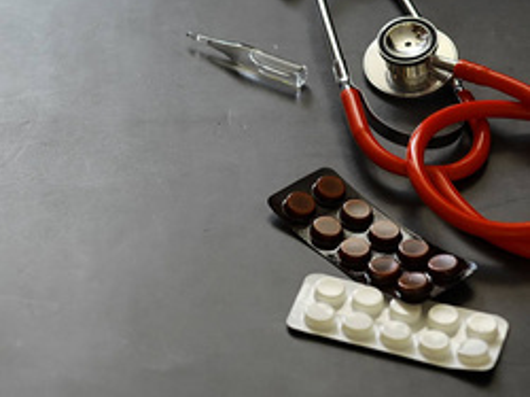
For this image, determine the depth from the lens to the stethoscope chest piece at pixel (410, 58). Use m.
0.863 meters.
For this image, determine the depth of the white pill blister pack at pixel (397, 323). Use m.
0.769 meters.
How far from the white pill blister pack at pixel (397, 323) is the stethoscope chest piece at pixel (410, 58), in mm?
152 millimeters.
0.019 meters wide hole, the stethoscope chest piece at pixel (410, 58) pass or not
Nope.
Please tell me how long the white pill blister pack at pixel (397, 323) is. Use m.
0.088 meters.
